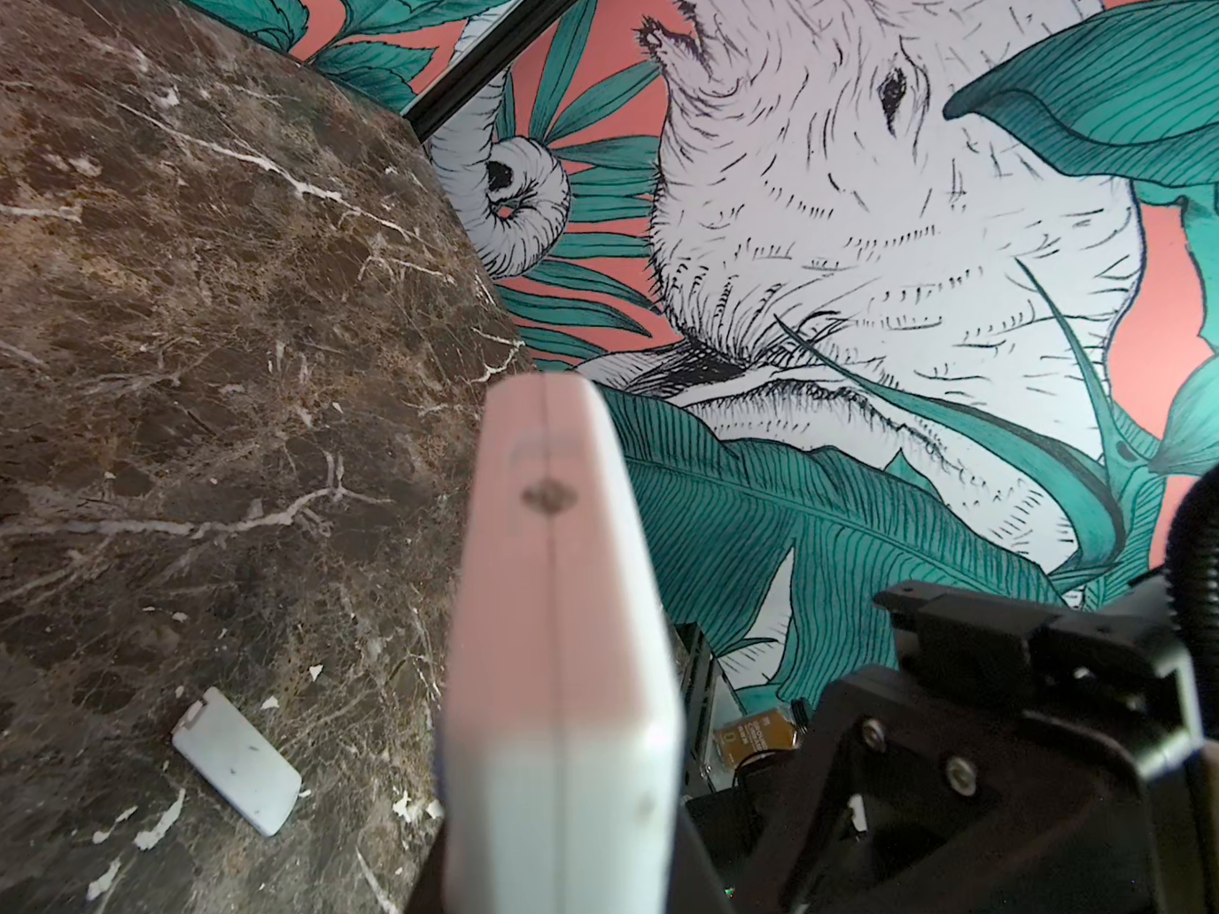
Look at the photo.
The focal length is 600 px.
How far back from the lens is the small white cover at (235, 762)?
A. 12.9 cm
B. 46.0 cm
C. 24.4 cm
C
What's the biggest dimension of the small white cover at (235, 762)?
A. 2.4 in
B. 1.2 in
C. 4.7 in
A
